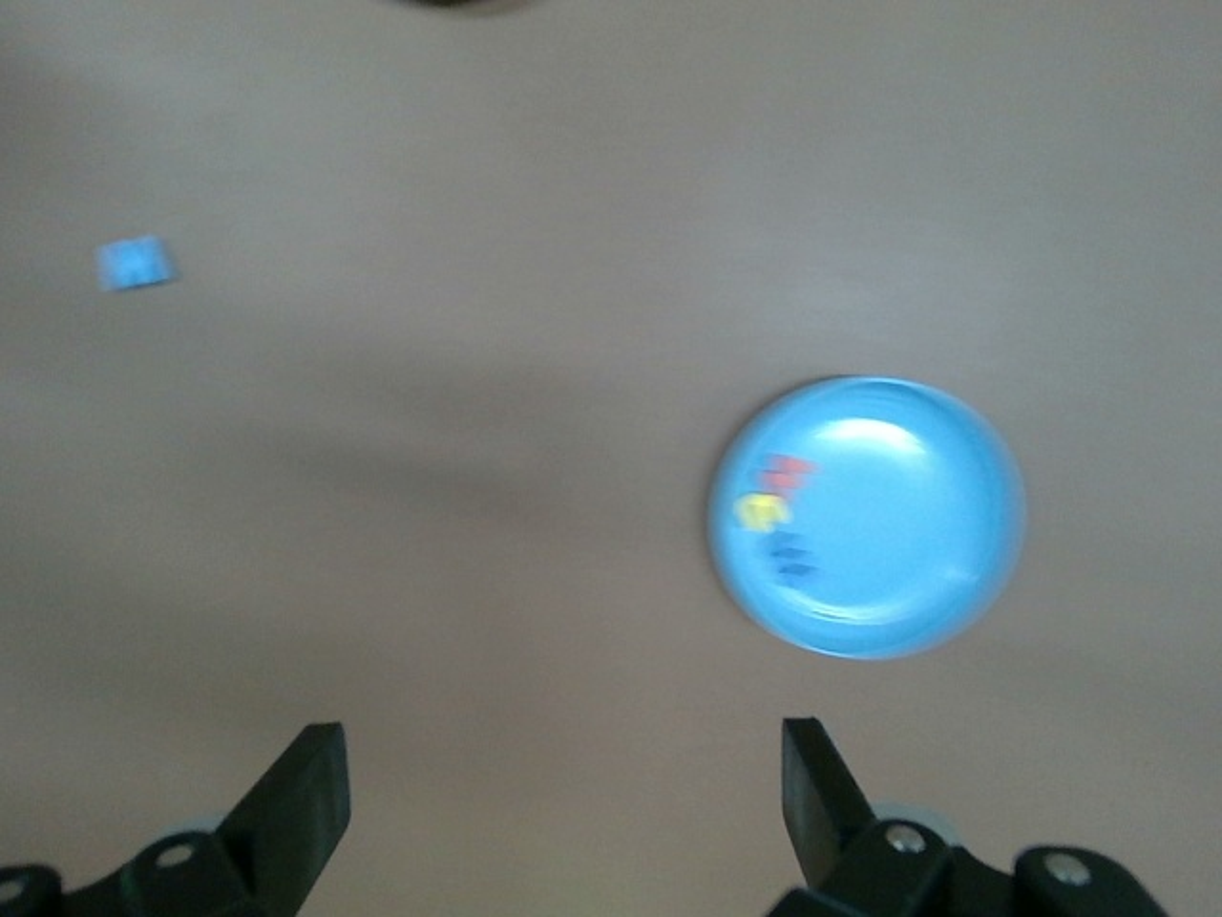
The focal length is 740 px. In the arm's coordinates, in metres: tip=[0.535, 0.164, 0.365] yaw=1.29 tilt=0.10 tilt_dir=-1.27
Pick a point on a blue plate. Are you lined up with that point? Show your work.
Blue plate: pixel (867, 514)
Going straight down, the gripper lands at: (637, 457)
Gap right in the picture ≈ 0.162 m
Gap up in the picture ≈ -0.041 m
Picture right, in the arm's axes = (cos(yaw), sin(yaw)) = (cos(1.29), sin(1.29)) = (0.277, 0.961)
Picture up, in the arm's axes = (-sin(yaw), cos(yaw)) = (-0.961, 0.277)
Move = gap right × picture right + gap up × picture up = 0.162 × (0.277, 0.961) + (-0.041) × (-0.961, 0.277) = (0.084, 0.144) m
New position = tip + move = (0.535, 0.164) + (0.084, 0.144) = (0.619, 0.308) m
Length of the move = √(0.084² + 0.144²) = 0.167 m
Lined up (within 0.02 m)? 0.167 ≥ 0.02, so no
